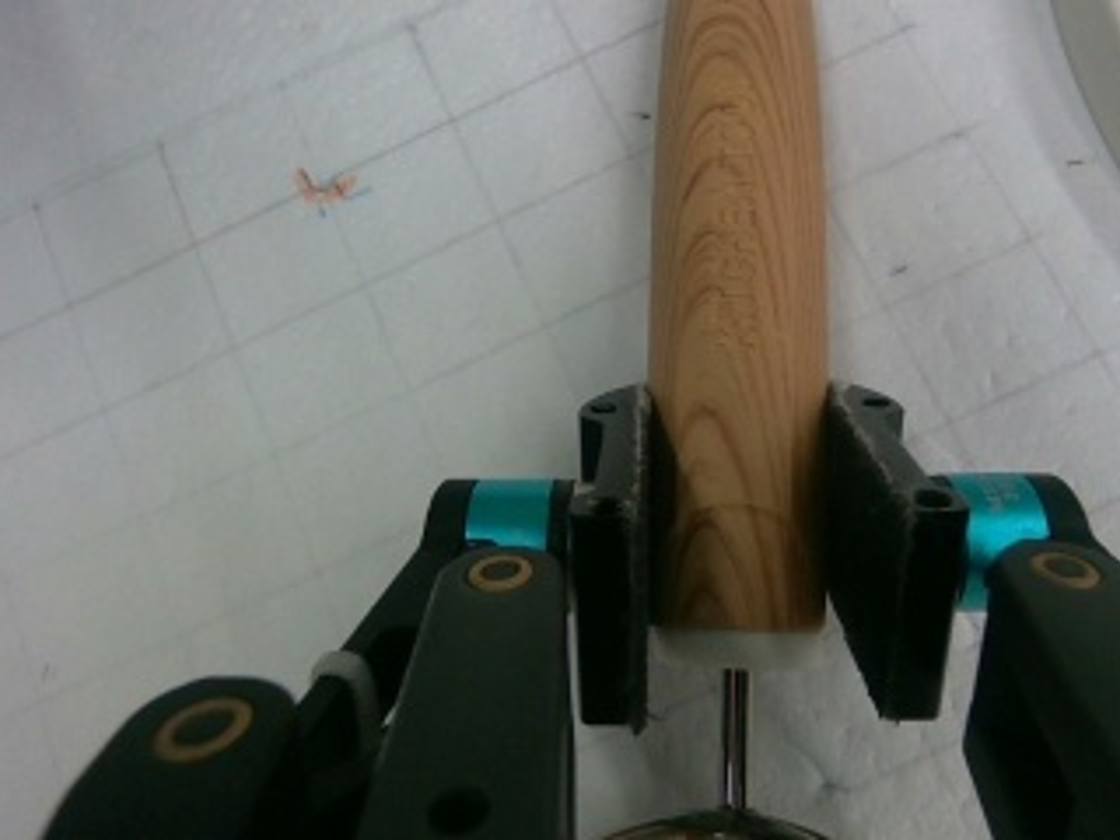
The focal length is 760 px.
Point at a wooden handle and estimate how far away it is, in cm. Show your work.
Position in the image: (740, 369)
Edge pixels: (652, 316), (824, 316)
Size in pixels = 824 - 652 = 172 px
Actual size ~ 2.0 cm
Distance = focal length * actual size / size in pixels = 760 * 2.0 / 172 = 8.8 cm
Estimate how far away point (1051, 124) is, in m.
0.12
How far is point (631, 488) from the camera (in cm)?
6.9
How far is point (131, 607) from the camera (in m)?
0.12
